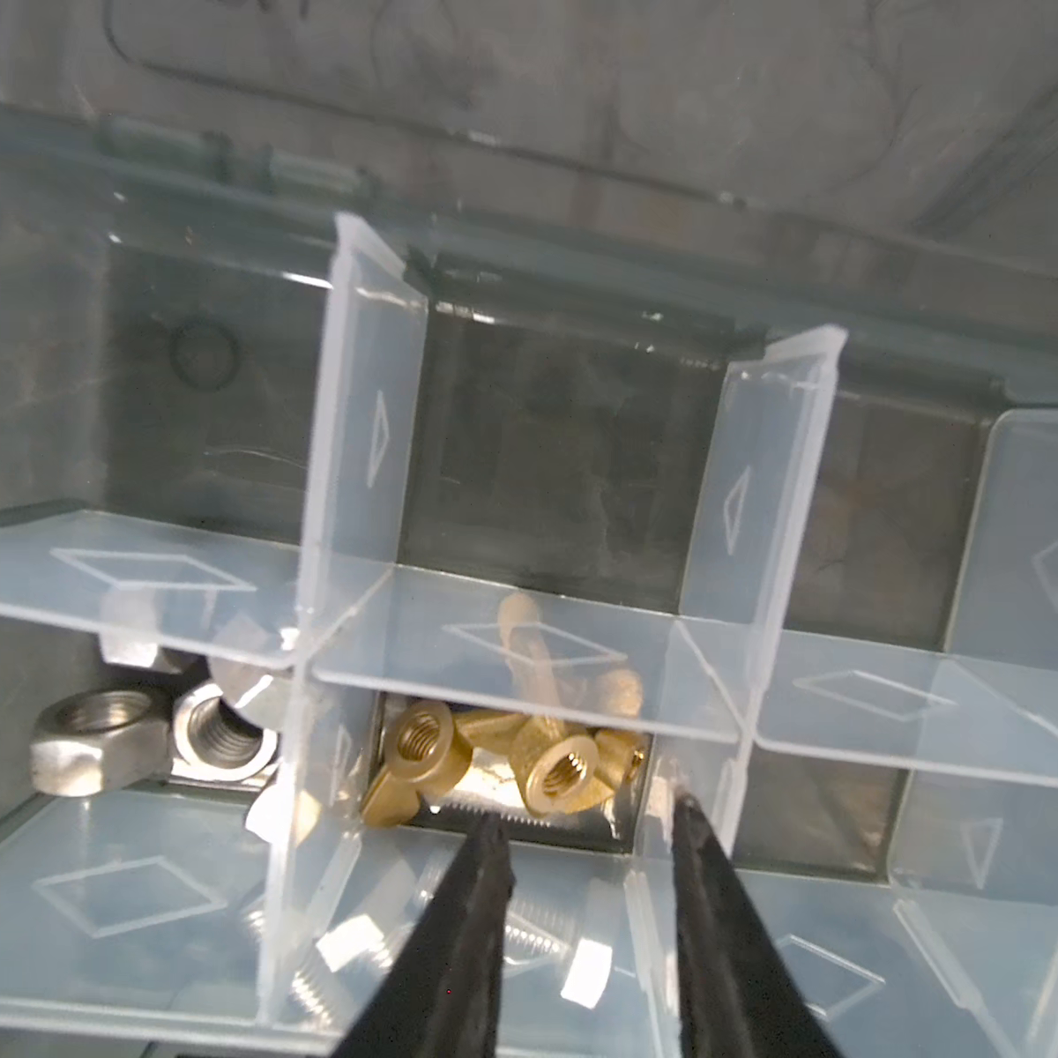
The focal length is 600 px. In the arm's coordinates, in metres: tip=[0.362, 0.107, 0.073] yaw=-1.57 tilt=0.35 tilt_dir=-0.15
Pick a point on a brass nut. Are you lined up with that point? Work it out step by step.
Brass nut: at (427, 751)
Going straight down, the gripper lands at: (587, 724)
Gap right in the image ≈ -0.038 m
Gap up in the image ≈ -0.008 m
Image right, in the arm's axes = (cos(yaw), sin(yaw)) = (cos(-1.57), sin(-1.57)) = (0.001, -1.000)
Image up, in the arm's axes = (-sin(yaw), cos(yaw)) = (1.000, 0.001)
Move = gap right × image right + gap up × image up = -0.038 × (0.001, -1.000) + (-0.008) × (1.000, 0.001) = (-0.008, 0.038) m
New position = tip + move = (0.362, 0.107) + (-0.008, 0.038) = (0.354, 0.145) m
Length of the move = √((-0.008)² + 0.038²) = 0.039 m
Lined up (within 0.02 m)? 0.039 ≥ 0.02, so no
